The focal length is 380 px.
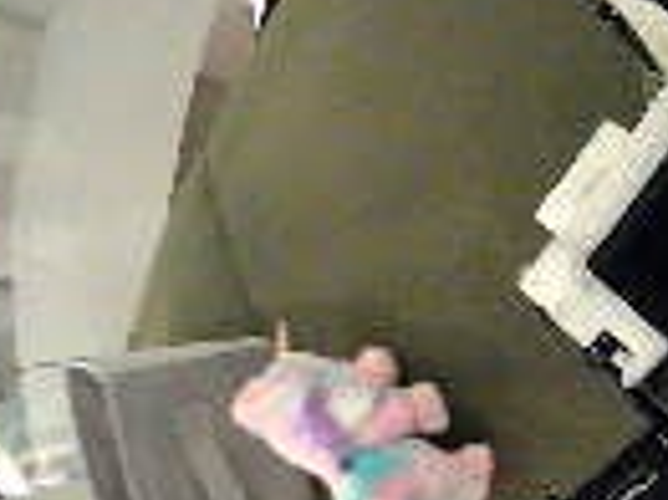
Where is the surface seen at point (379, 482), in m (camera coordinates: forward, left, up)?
(0.160, -0.018, -0.108)

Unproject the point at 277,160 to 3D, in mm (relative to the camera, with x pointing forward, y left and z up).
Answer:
(372, 54, 85)

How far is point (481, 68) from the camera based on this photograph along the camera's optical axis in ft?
0.712

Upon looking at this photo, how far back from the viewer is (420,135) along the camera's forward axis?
0.248 meters

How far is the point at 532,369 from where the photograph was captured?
7.15 inches

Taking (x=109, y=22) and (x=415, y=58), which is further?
(x=109, y=22)

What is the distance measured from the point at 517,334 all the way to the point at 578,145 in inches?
4.19

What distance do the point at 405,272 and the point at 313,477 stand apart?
23.4cm

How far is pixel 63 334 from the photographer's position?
3160 mm

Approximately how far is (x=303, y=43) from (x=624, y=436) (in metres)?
0.399

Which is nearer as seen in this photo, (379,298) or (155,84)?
(379,298)

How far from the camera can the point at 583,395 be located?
0.160 metres

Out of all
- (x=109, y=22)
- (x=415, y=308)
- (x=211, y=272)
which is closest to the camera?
(x=415, y=308)

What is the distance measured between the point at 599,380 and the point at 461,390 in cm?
8.1

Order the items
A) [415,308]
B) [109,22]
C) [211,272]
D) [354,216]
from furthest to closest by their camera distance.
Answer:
[109,22]
[211,272]
[354,216]
[415,308]

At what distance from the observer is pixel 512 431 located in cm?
18.6

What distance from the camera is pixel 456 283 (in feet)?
0.723

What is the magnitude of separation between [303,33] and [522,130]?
0.254m

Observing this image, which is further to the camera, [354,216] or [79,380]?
[79,380]

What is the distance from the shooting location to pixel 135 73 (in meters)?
3.235

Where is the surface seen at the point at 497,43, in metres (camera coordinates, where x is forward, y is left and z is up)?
(0.210, -0.093, 0.129)

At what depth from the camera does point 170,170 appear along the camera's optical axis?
11.984 feet

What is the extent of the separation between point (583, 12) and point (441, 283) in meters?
0.180
